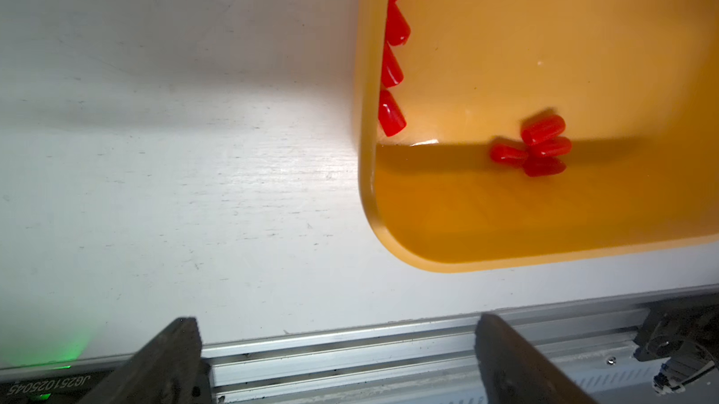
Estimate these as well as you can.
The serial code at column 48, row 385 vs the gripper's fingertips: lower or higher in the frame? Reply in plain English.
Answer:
The serial code at column 48, row 385 is lower in the frame.
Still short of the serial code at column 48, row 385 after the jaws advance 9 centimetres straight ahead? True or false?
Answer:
False.
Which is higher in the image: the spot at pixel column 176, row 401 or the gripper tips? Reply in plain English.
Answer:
In the image, the gripper tips appear higher than the spot at pixel column 176, row 401.
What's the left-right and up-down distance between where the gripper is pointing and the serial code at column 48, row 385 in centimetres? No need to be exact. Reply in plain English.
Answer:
Aligning the claw with the serial code at column 48, row 385 in the gripper frame takes 19 centimetres left and 12 centimetres down.
